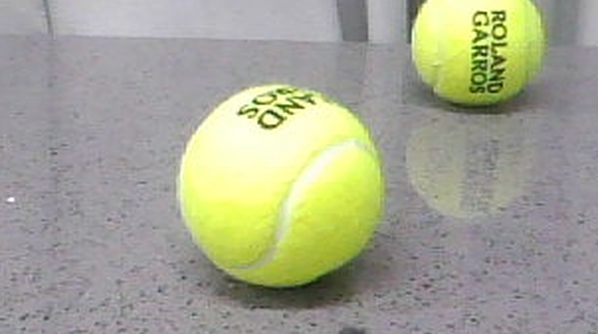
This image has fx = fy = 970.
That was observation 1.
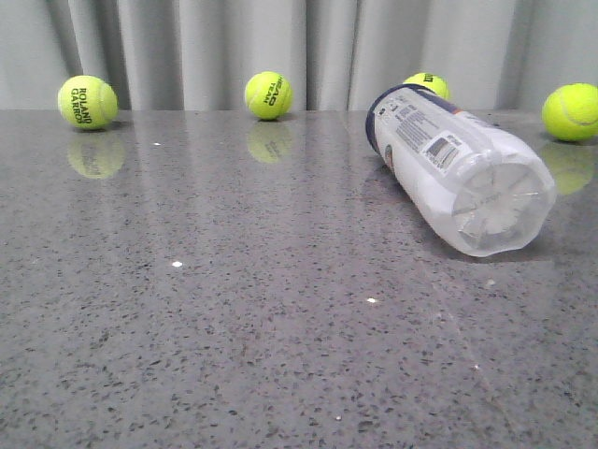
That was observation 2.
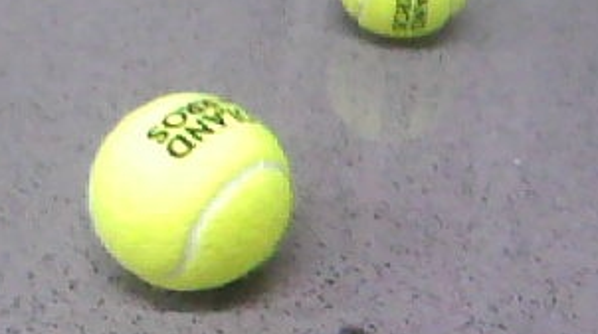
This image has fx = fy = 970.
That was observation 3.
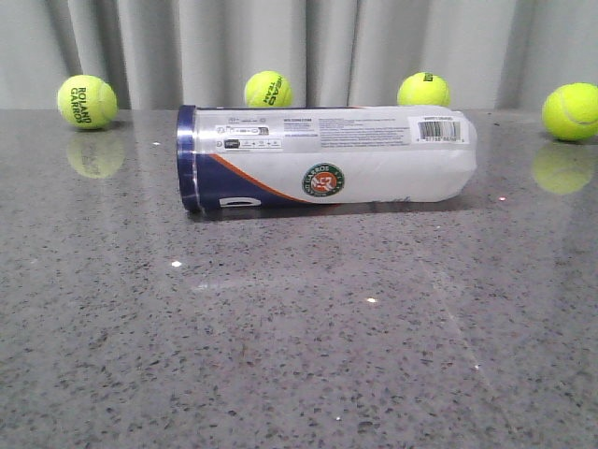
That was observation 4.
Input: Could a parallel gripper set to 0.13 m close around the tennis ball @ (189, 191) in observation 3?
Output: yes
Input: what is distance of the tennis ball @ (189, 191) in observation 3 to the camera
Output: It's about 0.305 m away.
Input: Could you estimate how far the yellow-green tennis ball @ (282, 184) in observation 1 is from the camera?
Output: It's 0.299 m away.
